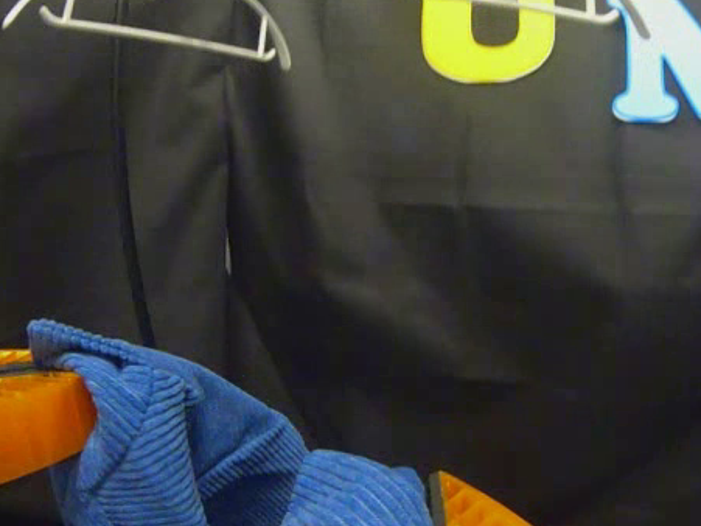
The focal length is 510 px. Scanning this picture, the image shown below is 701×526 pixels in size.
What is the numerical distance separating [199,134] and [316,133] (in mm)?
285

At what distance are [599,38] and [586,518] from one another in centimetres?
113.3

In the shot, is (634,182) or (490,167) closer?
(634,182)

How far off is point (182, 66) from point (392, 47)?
1.645 ft

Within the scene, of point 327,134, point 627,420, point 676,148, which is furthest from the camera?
point 327,134

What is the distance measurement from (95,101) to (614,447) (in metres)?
1.35

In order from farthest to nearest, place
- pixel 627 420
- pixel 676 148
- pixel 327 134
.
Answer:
pixel 327 134 > pixel 627 420 > pixel 676 148

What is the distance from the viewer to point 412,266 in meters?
0.98

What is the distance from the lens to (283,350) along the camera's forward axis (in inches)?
46.78

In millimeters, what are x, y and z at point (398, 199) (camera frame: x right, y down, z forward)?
(95, -143, 982)

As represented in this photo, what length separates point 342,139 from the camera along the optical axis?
103.9cm

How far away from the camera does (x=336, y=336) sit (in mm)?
1098

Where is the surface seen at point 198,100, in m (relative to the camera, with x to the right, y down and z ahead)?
(-0.375, -0.432, 1.090)

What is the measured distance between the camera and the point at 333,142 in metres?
1.05

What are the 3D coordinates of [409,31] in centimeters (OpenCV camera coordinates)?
(10.9, -54.7, 92.9)

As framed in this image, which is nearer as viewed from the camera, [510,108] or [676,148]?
[676,148]

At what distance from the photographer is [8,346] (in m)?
0.81

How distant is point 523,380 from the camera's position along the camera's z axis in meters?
0.89

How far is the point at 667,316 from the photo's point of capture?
73.8cm

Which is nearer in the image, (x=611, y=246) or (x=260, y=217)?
(x=611, y=246)

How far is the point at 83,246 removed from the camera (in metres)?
0.94

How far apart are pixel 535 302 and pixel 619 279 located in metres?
0.16

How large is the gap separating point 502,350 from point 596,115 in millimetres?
527
